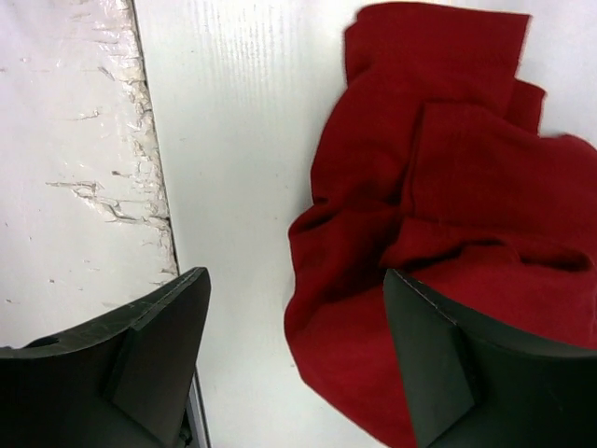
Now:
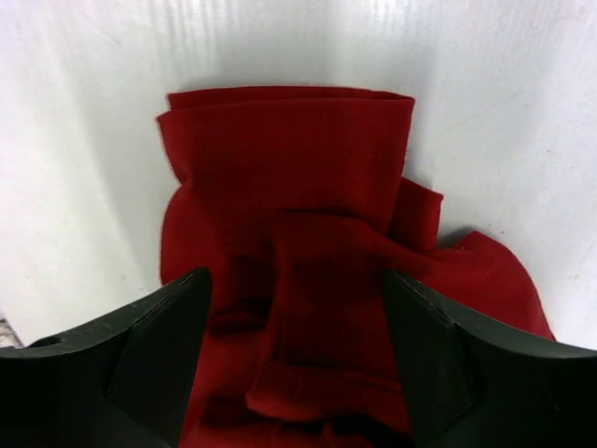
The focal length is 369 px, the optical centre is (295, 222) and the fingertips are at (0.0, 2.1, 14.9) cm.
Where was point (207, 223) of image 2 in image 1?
[376, 106]
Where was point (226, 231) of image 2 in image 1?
[388, 113]
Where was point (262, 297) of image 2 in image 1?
[397, 177]
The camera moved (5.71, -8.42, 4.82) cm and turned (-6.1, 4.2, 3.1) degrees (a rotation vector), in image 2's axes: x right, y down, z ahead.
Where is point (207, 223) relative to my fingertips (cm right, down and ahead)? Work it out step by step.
Same point in image 1: (376, 106)
Lens distortion: small
Corrected for the turn = (376, 106) rotated by (6.1, -4.2, -3.1) degrees = (343, 59)
Shift in y = 59 - 223 = -164 px
Pixels from centre = 59 - 222 = -163 px
Depth = (focal length * move down - pixels from centre * move ahead) / shift = (369 * (-8.42) - (-163) * 4.82) / (-164) = (-3106.98 - (-785.66)) / (-164) = -2321.32 / (-164) = 14.2 cm
Right of the camera = (x - centre x) * depth / focal length = (207 - 295) * 14.2 / 369 = -3.4 cm
Down from the camera = (y - centre y) * depth / focal length = (223 - 222) * 14.2 / 369 = 0.0 cm
Offset = (right, down, depth) - fingertips = (-3.4, 0.0, 14.2) - (0.0, 2.1, 14.9) = (-3.4, -2.1, -0.7) cm
Between the fingers? no
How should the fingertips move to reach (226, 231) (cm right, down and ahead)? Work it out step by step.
Same point in image 1: (388, 113)
Lens distortion: small
Corrected for the turn = (388, 113) rotated by (6.1, -4.2, -3.1) degrees = (356, 66)
Shift in y = 66 - 231 = -165 px
Pixels from centre = 66 - 222 = -156 px
Depth = (focal length * move down - pixels from centre * move ahead) / shift = (369 * (-8.42) - (-156) * 4.82) / (-165) = (-3106.98 - (-751.92)) / (-165) = -2355.06 / (-165) = 14.3 cm
Right of the camera = (x - centre x) * depth / focal length = (226 - 295) * 14.3 / 369 = -2.7 cm
Down from the camera = (y - centre y) * depth / focal length = (231 - 222) * 14.3 / 369 = 0.3 cm
Offset = (right, down, depth) - fingertips = (-2.7, 0.3, 14.3) - (0.0, 2.1, 14.9) = (-2.7, -1.8, -0.6) cm
Between the fingers? maybe
